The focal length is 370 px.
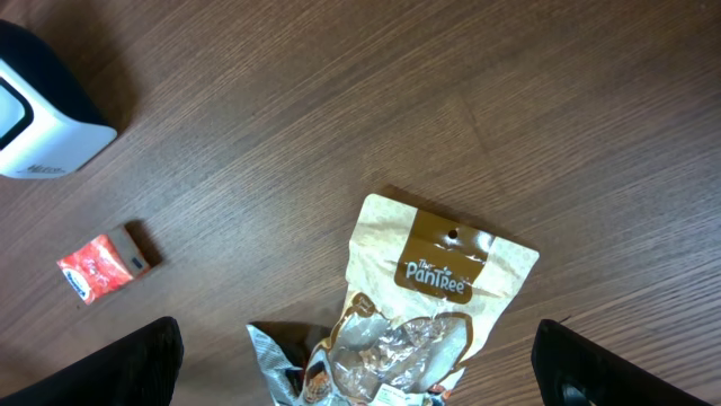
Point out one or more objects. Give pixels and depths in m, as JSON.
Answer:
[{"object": "silver packet", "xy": [286, 361], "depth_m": 0.335}, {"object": "tan snack bag", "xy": [434, 287], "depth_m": 0.298}]

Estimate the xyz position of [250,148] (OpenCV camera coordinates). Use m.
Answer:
(-0.095, -0.048, 0.325)

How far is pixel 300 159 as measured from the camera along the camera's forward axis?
1.053ft

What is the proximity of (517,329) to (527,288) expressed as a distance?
42mm

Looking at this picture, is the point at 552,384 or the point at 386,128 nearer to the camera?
the point at 552,384

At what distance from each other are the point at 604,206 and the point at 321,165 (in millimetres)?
235

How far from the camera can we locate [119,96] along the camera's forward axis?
332mm

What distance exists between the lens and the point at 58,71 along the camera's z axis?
0.313m

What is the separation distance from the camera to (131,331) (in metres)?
0.395

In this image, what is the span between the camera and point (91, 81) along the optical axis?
1.092ft

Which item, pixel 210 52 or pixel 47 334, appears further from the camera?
pixel 47 334

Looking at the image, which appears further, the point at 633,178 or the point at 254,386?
the point at 254,386

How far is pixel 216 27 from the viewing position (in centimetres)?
30.4

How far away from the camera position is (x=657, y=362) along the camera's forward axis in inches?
12.43

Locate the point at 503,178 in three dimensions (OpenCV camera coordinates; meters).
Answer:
(0.120, -0.019, 0.299)

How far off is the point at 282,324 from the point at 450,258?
18.0 centimetres

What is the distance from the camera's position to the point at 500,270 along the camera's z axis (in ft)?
1.007

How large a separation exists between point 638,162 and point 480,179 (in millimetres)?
119
